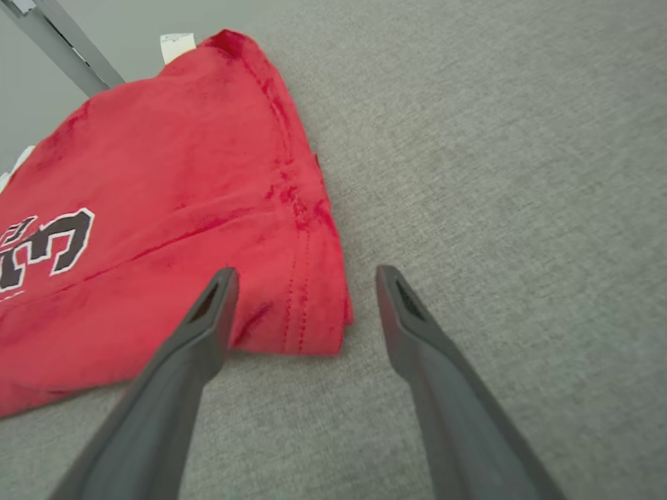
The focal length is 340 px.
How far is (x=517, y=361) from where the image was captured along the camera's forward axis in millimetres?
103

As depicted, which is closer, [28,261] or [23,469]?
[23,469]

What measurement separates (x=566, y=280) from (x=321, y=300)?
0.074 meters

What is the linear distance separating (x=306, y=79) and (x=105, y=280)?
15.9 cm

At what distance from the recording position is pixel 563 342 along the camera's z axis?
10.3cm

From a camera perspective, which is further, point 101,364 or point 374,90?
point 374,90

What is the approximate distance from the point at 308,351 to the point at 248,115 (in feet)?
0.442

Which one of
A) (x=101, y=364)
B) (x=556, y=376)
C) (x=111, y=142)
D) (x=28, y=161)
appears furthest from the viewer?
(x=28, y=161)

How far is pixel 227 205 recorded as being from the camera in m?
0.147

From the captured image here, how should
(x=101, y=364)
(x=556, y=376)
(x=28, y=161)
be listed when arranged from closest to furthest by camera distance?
(x=556, y=376) → (x=101, y=364) → (x=28, y=161)

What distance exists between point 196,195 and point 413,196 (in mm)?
102

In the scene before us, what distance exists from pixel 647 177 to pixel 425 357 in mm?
101

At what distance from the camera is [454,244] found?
12.4cm

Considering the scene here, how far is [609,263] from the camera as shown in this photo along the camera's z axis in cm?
10.9

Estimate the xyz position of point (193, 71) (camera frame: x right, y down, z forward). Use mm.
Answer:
(-93, -119, 217)

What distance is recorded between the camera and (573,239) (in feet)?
0.376

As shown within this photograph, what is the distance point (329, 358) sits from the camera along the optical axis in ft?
0.383

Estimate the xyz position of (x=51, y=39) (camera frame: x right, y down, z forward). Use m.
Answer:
(-0.472, -0.358, 0.508)

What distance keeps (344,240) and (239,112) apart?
107 millimetres

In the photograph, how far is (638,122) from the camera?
128 millimetres

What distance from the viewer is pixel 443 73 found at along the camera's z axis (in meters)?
0.170

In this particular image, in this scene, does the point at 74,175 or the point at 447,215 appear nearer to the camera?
the point at 447,215

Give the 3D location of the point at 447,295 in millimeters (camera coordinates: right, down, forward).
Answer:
(37, 15, 117)
